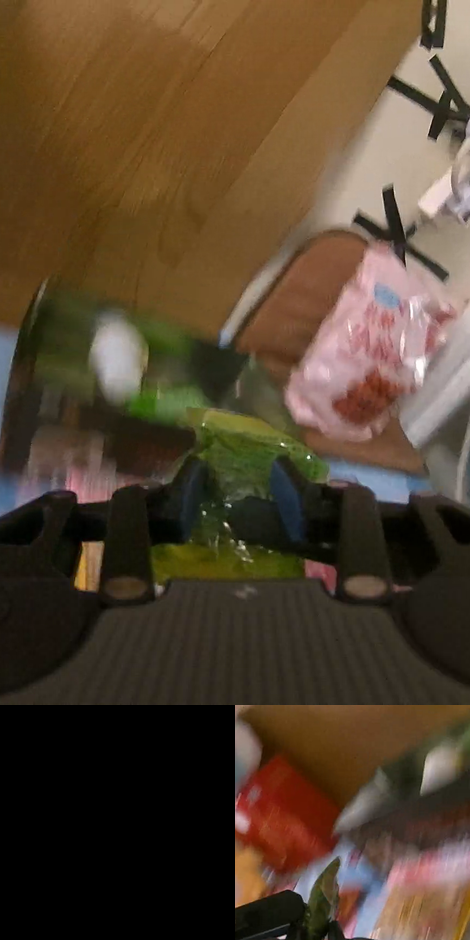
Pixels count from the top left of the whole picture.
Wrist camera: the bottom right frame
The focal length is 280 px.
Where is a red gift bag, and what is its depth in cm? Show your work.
Location: (283, 824)
Edge pixels: (245, 786), (327, 853)
Apparent size = sqrt((327 - 245)^2 + (853 - 786)^2) = 106 px
Real size: about 18.6 cm
Depth = focal length * real size / apparent size = 280 * 18.6 / 106 = 49.1 cm
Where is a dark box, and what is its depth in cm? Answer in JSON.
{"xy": [451, 798], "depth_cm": 16.9}
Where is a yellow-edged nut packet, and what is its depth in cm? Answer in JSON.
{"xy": [429, 909], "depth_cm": 19.1}
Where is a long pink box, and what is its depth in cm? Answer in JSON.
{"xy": [451, 861], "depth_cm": 19.6}
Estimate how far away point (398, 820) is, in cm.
21.4
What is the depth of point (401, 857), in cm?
24.5
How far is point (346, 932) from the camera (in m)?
0.283
